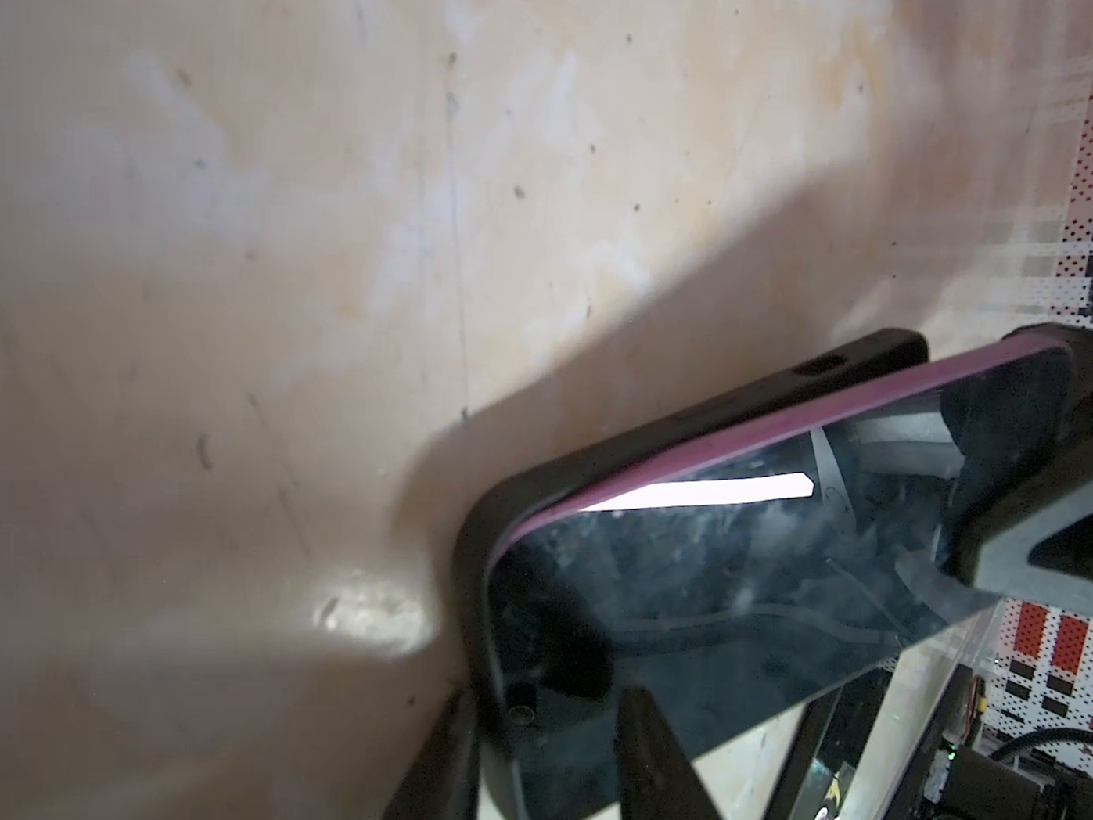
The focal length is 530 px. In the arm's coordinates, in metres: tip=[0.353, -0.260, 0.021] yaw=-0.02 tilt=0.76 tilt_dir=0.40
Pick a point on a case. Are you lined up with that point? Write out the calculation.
Case: at (480, 525)
Going straight down, the gripper lands at: (544, 723)
Gap right in the picture ≈ -0.009 m
Gap up in the picture ≈ 0.035 m
Picture right, in the arm's axes = (cos(yaw), sin(yaw)) = (cos(-0.02), sin(-0.02)) = (1.000, -0.020)
Picture up, in the arm's axes = (-sin(yaw), cos(yaw)) = (0.020, 1.000)
Move = gap right × picture right + gap up × picture up = -0.009 × (1.000, -0.020) + 0.035 × (0.020, 1.000) = (-0.008, 0.035) m
New position = tip + move = (0.353, -0.260) + (-0.008, 0.035) = (0.345, -0.225) m
Length of the move = √((-0.008)² + 0.035²) = 0.036 m
Lined up (within 0.02 m)? 0.036 ≥ 0.02, so no
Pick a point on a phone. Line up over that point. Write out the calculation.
Phone: at (724, 574)
Going straight down, the gripper lands at: (544, 723)
Gap right in the picture ≈ 0.036 m
Gap up in the picture ≈ 0.020 m
Picture right, in the arm's axes = (cos(yaw), sin(yaw)) = (cos(-0.02), sin(-0.02)) = (1.000, -0.020)
Picture up, in the arm's axes = (-sin(yaw), cos(yaw)) = (0.020, 1.000)
Move = gap right × picture right + gap up × picture up = 0.036 × (1.000, -0.020) + 0.020 × (0.020, 1.000) = (0.036, 0.019) m
New position = tip + move = (0.353, -0.260) + (0.036, 0.019) = (0.389, -0.241) m
Length of the move = √(0.036² + 0.019²) = 0.041 m
Lined up before moving (within 0.02 m)? 0.041 ≥ 0.02, so no
